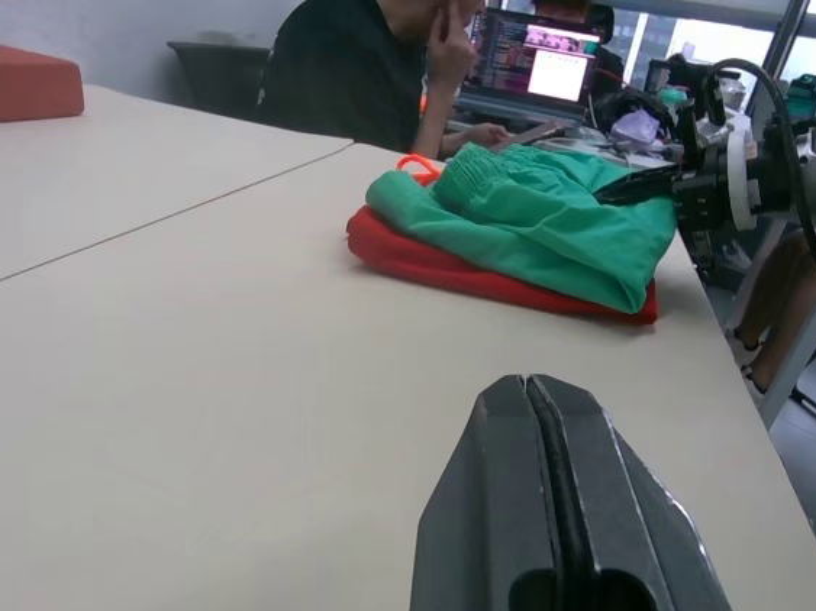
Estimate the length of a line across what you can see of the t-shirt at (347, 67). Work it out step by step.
Actual span ≈ 25.4 cm
Edges: (272, 52), (421, 83)
Span in the image = √((421 − 272)² + (83 − 52)²) = 152 px
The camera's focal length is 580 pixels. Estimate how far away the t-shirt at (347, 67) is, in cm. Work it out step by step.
Distance = focal length × actual span ÷ span in the image = 580 × 25.4 ÷ 152 = 96.9 cm
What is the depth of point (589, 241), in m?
0.349
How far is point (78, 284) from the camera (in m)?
0.296
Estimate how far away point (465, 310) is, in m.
0.350
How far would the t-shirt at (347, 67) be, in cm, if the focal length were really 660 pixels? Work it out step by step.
Distance = focal length × actual span ÷ span in the image = 660 × 25.4 ÷ 152 = 110.3 cm
